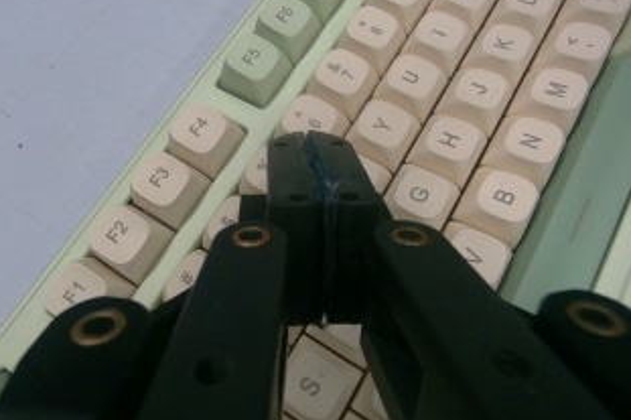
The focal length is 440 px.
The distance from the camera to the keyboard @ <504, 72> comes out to 13.0 cm.
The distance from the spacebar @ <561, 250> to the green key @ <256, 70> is 9.7 cm.
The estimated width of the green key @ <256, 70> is 1.8 cm.
